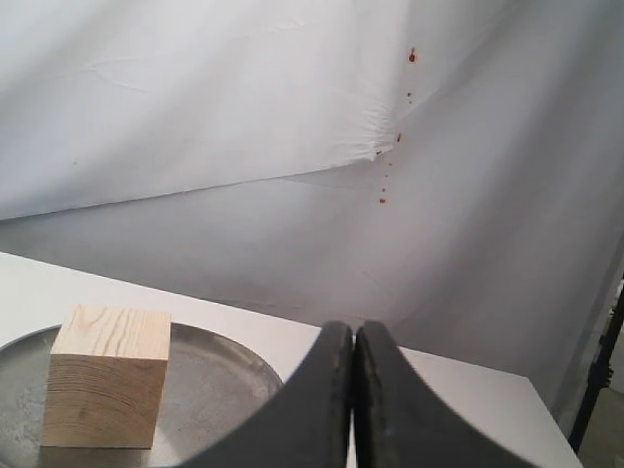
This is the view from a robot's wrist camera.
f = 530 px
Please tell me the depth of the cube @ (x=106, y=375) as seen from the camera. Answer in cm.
39.4 cm from the camera.
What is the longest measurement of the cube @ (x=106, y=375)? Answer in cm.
Looks like 11.1 cm.
